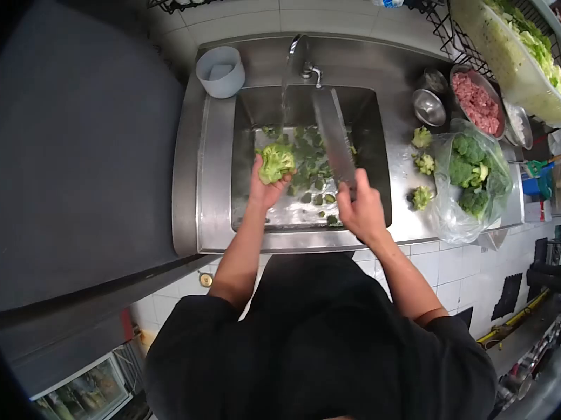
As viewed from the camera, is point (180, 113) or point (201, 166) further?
point (201, 166)

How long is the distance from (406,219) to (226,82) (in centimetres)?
77.7

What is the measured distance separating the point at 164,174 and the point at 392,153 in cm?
69.8

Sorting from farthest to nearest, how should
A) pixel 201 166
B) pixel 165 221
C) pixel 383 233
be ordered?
1. pixel 201 166
2. pixel 165 221
3. pixel 383 233

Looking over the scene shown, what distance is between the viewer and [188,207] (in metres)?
0.61

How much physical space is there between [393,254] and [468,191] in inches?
19.99

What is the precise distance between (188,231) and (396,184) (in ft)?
2.22

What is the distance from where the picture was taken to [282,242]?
65.4 cm

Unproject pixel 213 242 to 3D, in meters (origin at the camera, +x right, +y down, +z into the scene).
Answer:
(-0.212, 0.104, 0.649)

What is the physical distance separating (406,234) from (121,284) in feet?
2.74

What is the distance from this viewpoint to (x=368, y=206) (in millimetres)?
334

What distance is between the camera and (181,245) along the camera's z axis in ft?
1.79

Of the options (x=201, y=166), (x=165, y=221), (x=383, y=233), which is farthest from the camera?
(x=201, y=166)

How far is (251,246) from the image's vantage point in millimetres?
487

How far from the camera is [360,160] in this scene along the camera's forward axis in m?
0.98

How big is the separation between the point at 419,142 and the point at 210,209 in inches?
28.38

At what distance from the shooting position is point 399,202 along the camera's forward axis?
0.65 m

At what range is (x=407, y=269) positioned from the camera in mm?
345

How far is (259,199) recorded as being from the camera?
535 mm

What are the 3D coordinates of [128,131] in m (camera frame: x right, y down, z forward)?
(-0.420, -0.207, 0.449)

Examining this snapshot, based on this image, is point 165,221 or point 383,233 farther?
point 165,221

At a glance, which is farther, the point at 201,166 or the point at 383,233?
the point at 201,166

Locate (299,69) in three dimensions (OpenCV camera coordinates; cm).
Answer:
(6.1, -50.1, 65.0)
